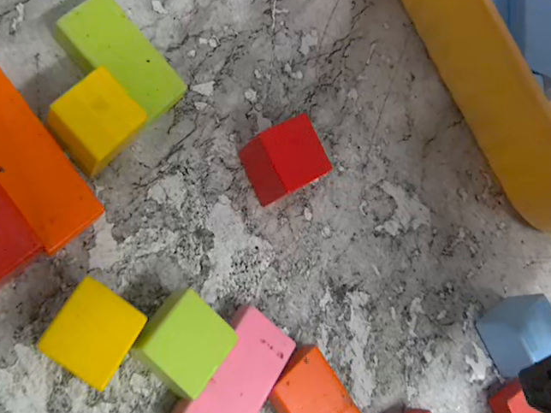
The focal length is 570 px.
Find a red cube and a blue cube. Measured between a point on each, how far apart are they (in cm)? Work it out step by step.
Red cube: pixel (282, 157), depth ≈ 26.4 cm
Blue cube: pixel (522, 333), depth ≈ 29.1 cm
Difference across the image ≈ 14.8 cm
Depth difference = 29.1 - 26.4 = 2.7 cm
Total distance = √(difference across the image² + depth difference²) = √(14.8² + 2.7²) = 15.0 cm
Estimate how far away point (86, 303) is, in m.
0.214
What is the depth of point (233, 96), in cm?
29.4
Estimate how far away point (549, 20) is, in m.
0.358
